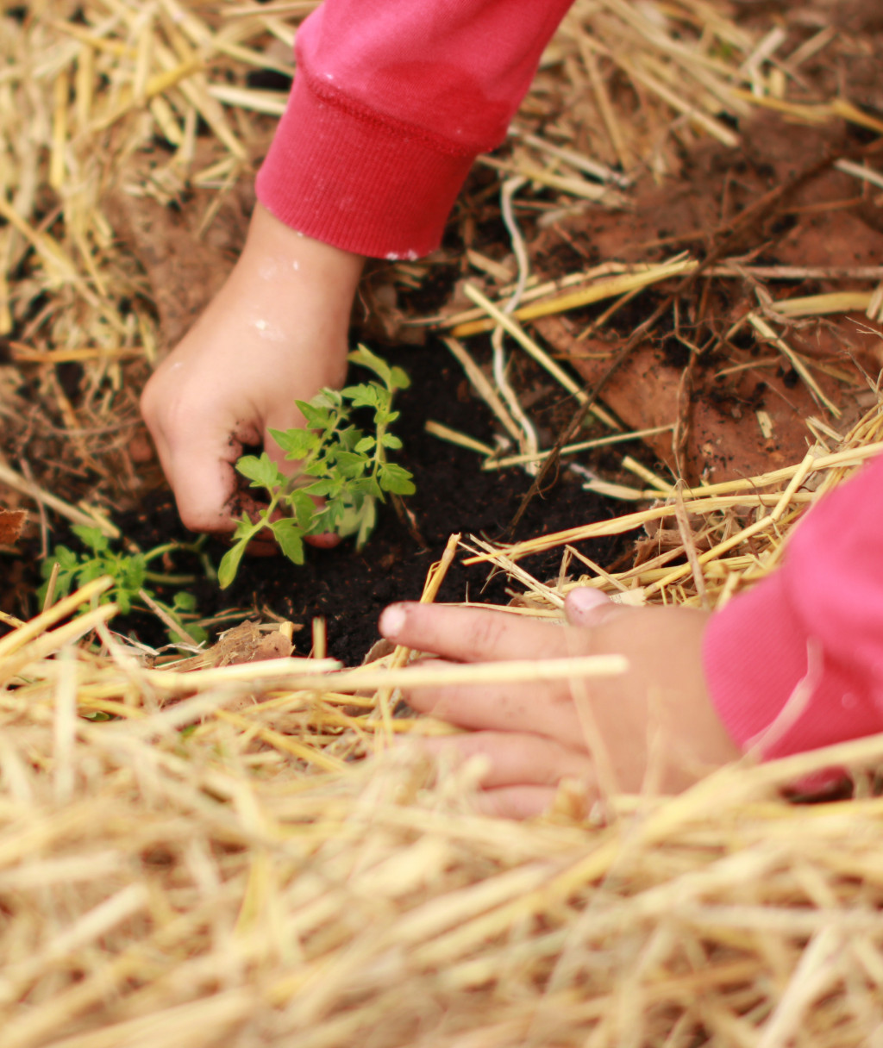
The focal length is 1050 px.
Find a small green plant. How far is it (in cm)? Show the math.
Position in the image: (328, 470)
Edges: (224, 587), (403, 371)
Apparent span = √((403 − 224)² + (587 − 371)²) = 281 px
Actual span ≈ 9.6 cm
Distance = focal length × actual span / apparent span = 1050 × 9.6 / 281 = 35.9 cm
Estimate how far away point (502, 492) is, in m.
0.42
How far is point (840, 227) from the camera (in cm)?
43.4
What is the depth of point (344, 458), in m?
0.36
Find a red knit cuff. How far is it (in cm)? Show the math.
Position in the image: (358, 178)
Edges: (272, 145), (447, 214)
Apparent span = √((447 − 272)² + (214 − 145)²) = 188 px
Actual span ≈ 7.1 cm
Distance = focal length × actual span / apparent span = 1050 × 7.1 / 188 = 39.7 cm
